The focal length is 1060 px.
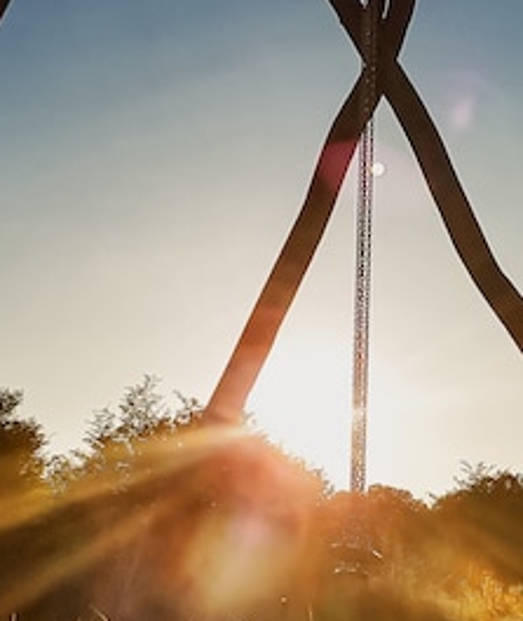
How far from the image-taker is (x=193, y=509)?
610 cm

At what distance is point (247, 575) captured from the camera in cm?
785

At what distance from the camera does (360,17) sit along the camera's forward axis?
5883mm

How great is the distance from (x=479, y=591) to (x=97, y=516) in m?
6.01

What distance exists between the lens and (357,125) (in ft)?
19.7

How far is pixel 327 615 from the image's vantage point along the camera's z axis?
1331 cm

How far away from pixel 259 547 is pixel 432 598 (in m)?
7.89

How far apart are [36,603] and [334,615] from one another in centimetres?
387

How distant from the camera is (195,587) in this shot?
6.38 metres

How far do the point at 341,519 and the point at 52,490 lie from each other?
49.3 ft

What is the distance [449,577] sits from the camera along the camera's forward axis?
59.0 feet

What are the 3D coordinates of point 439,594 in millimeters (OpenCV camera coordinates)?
(2585, 4043, 15517)

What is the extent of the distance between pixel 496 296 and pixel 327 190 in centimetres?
111

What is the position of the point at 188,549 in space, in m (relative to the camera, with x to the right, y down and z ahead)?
(-0.40, 1.35, 6.26)

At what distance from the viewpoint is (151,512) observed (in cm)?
619

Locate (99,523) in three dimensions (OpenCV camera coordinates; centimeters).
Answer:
(-232, 306, 1608)

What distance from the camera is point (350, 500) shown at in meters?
4.74
